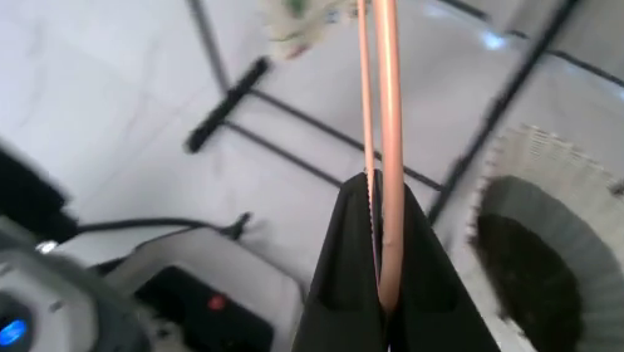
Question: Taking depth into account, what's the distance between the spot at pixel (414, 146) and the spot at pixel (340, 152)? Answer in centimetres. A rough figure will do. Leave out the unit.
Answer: 23

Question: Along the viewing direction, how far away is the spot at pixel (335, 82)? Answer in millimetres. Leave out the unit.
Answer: 1379

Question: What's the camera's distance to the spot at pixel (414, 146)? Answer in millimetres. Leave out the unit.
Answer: 1266

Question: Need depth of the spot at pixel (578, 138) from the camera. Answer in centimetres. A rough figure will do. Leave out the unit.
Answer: 126

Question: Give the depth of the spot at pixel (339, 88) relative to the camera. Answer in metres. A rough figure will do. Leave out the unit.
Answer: 1.37

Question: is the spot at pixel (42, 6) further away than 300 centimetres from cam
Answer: No

